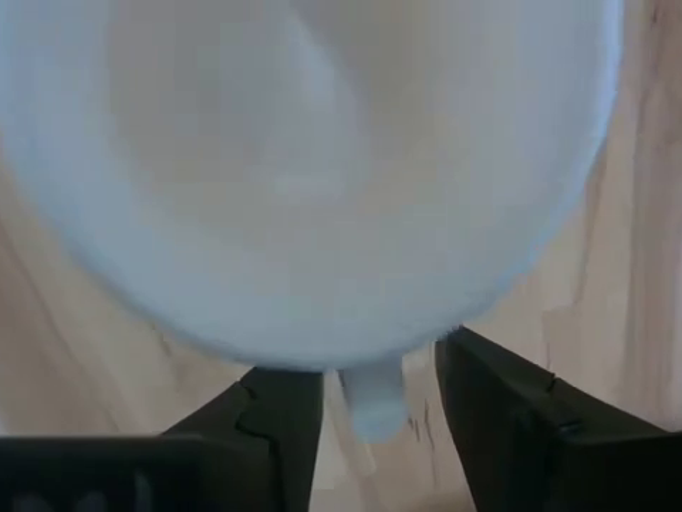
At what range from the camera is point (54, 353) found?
164 millimetres

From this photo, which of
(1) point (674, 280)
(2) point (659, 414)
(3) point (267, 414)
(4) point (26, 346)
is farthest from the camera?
(2) point (659, 414)

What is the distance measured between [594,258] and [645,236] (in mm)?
25

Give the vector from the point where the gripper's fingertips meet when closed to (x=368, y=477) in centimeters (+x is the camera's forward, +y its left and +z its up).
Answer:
(11.2, -0.4, -8.8)

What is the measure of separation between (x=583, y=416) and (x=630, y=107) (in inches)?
6.30

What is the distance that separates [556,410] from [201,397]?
15.3cm

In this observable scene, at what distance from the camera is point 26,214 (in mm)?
145

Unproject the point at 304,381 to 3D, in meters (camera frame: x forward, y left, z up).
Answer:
(0.078, 0.006, -0.021)

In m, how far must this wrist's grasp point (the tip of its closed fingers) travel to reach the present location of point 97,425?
0.14

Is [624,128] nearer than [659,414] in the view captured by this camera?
Yes

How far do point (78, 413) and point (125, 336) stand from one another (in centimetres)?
3.9

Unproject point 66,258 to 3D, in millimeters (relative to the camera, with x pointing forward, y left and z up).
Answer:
(153, 93, -1)

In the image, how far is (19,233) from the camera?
14.7 centimetres

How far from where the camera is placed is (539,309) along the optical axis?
0.20m

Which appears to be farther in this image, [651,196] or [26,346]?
[651,196]

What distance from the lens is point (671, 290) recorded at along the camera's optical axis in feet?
0.71

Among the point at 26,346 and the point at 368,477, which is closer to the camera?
the point at 26,346

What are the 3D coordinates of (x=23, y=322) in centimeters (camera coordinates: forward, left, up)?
(15.8, 11.1, -2.3)

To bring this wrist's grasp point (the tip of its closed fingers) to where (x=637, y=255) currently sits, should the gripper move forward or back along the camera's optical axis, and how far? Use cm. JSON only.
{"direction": "forward", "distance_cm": 9.6}

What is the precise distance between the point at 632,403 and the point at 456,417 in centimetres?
20.5

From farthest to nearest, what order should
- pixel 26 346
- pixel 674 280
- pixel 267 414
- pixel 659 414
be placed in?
pixel 659 414 > pixel 674 280 > pixel 26 346 > pixel 267 414

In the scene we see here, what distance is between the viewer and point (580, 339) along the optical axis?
21.6 centimetres

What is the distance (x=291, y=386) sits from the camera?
0.07 metres

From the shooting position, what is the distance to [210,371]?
0.594ft

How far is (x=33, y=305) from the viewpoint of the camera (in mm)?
156

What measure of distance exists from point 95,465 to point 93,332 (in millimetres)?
148

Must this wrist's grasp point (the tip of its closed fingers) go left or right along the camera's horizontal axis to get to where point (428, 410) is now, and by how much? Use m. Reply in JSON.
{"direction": "right", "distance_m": 0.031}
